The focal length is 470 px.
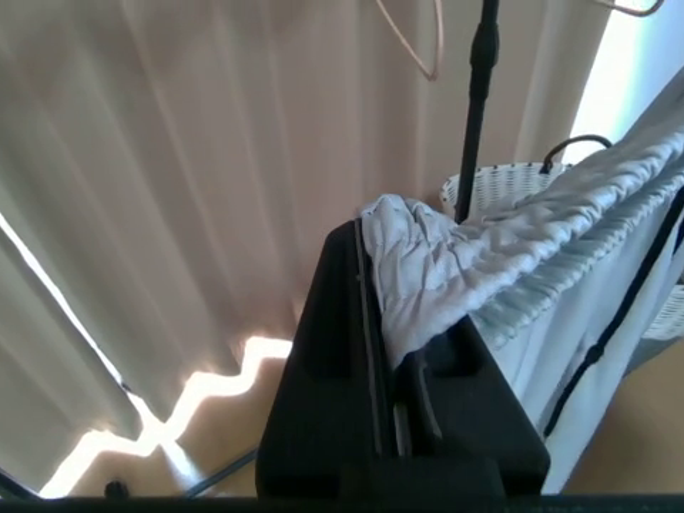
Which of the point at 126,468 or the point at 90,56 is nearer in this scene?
the point at 90,56

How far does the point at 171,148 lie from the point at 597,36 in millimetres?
942

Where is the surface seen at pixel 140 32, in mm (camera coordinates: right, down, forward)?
(-282, -314, 636)

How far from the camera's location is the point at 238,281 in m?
0.967

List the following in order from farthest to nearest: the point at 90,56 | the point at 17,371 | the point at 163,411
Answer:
the point at 163,411
the point at 17,371
the point at 90,56

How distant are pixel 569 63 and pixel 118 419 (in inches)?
50.79

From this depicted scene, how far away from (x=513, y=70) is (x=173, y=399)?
1056mm

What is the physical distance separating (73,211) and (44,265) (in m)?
0.113

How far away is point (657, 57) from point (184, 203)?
46.44 inches

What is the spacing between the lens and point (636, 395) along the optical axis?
1.064 metres

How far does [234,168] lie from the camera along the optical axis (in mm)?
821

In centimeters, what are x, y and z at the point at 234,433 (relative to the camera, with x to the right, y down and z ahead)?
(-25.5, 41.7, 107.7)

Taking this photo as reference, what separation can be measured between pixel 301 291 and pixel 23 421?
61.6 centimetres

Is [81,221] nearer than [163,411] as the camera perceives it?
Yes

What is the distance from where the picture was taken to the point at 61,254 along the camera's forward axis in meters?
0.759

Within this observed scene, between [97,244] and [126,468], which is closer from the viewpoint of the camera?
[97,244]

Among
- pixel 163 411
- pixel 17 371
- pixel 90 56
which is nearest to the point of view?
pixel 90 56

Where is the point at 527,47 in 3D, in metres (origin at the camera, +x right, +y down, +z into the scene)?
(0.384, -0.433, 0.956)

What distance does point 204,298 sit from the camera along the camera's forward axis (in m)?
0.958

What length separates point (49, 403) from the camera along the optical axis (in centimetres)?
90.3

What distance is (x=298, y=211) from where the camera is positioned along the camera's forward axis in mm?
936

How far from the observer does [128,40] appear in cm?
63.6

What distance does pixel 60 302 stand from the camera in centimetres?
80.6
